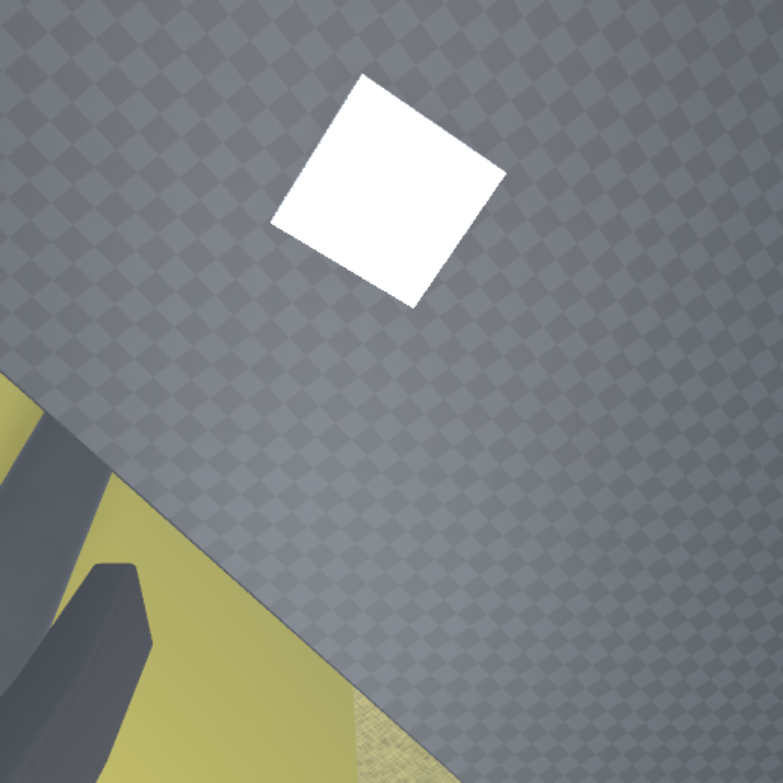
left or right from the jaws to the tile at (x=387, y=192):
left
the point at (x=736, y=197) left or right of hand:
right
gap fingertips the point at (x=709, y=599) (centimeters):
36
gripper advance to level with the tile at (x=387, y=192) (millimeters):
248
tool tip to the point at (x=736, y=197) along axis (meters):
0.27
